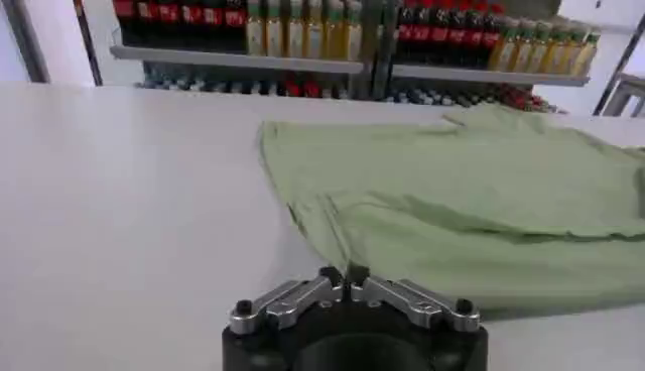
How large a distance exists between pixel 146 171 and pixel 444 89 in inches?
59.95

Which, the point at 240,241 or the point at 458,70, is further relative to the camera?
the point at 458,70

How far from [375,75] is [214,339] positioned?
1.15 meters

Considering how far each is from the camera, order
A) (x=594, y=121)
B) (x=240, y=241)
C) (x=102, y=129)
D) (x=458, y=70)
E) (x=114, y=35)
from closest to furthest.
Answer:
(x=240, y=241) → (x=102, y=129) → (x=594, y=121) → (x=114, y=35) → (x=458, y=70)

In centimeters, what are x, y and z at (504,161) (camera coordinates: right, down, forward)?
(24.5, -3.8, 44.7)

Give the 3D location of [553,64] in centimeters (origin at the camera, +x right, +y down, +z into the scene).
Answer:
(95.8, -52.3, 137.0)

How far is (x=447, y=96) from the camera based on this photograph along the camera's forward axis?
153.3 cm

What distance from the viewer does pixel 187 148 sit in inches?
16.30

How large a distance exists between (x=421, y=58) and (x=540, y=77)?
51.3cm

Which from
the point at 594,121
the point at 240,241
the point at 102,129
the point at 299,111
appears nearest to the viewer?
the point at 240,241

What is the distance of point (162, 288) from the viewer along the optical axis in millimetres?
239

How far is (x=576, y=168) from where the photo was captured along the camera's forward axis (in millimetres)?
446

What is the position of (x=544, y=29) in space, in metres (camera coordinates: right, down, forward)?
(0.873, -0.631, 1.300)

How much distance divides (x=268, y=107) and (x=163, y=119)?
16.2 cm

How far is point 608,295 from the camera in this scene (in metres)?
0.27

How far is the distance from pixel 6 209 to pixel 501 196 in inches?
19.14

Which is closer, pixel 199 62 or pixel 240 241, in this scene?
pixel 240 241

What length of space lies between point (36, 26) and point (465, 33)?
198.4 centimetres

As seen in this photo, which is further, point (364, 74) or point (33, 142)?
point (364, 74)

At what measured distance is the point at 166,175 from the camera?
0.36m

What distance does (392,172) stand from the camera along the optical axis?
39.9 cm

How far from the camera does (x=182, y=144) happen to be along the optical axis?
42.3 cm

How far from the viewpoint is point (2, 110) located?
1.446 feet
